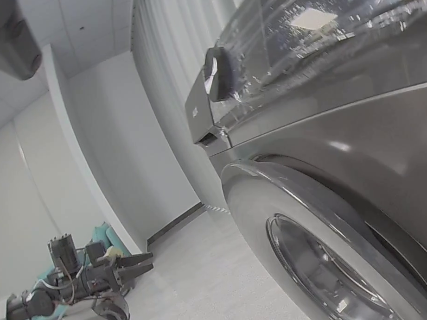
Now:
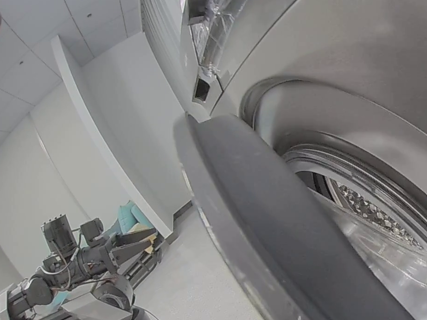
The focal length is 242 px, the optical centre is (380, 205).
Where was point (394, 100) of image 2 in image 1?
[353, 184]
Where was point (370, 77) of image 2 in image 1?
[341, 171]
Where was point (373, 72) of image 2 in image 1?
[343, 169]
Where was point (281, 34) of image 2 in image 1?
[288, 134]
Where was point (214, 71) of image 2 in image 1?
[226, 132]
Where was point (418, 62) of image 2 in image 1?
[364, 170]
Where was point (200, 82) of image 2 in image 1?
[208, 134]
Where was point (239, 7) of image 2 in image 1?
[258, 106]
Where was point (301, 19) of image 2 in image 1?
[302, 131]
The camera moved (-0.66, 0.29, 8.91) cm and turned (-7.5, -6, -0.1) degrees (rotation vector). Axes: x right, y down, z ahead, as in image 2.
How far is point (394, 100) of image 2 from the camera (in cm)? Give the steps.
Same point in image 1: (353, 184)
Lens distortion: too large to triangulate
Estimated depth: about 9.4 cm
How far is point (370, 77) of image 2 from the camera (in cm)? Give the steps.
Same point in image 1: (341, 171)
Lens distortion: too large to triangulate
Estimated depth: about 9.3 cm
